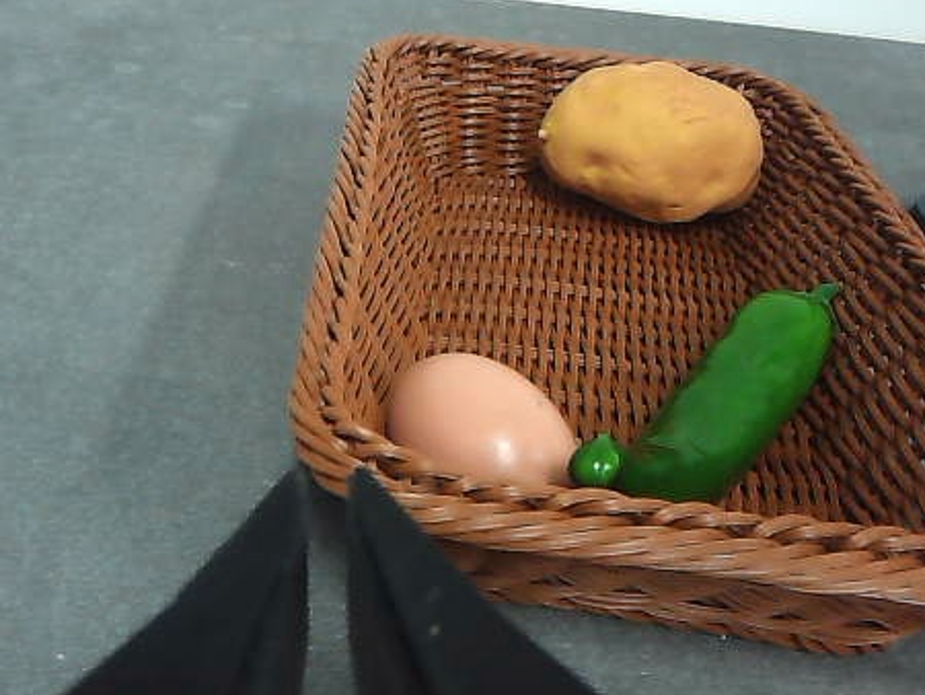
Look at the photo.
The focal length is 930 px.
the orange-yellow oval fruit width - 6.2 cm.
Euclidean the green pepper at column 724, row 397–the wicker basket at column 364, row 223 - 11.8 cm.
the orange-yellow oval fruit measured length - 9.2 cm.
